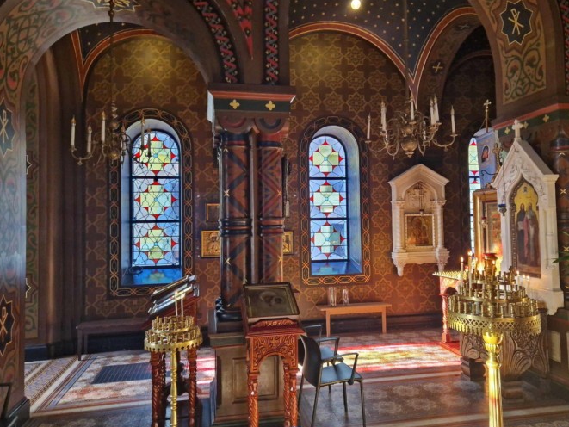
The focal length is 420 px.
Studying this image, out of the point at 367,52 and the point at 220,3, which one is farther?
the point at 367,52

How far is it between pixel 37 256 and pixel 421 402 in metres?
6.62

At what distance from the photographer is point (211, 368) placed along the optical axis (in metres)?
6.80

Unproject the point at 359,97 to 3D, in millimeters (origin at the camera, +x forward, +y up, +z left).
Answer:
(9239, 2525, -1640)

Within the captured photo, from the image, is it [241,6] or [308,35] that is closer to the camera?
[241,6]

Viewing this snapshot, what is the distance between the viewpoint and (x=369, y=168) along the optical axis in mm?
9161

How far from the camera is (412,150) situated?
17.8 ft

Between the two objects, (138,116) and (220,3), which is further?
(138,116)

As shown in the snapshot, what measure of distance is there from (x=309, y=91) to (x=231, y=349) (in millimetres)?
6256

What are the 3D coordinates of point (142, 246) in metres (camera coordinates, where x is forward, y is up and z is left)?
(8.70, -0.68, 2.88)

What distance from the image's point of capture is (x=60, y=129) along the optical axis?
7.95m

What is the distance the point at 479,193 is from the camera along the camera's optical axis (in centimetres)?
918

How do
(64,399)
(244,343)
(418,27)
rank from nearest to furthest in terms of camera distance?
(244,343), (64,399), (418,27)

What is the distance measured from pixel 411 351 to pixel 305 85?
18.7ft

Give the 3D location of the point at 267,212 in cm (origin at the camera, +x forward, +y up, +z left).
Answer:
(465, 1, 19)

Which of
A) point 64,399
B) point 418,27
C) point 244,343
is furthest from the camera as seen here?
point 418,27

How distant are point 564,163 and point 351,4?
15.8 ft

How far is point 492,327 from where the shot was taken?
225cm

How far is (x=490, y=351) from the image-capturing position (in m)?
2.01

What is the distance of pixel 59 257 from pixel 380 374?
594 cm

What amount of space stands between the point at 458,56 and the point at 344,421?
7.86 metres

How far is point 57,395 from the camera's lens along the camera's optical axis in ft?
18.9

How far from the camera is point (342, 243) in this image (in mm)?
9401
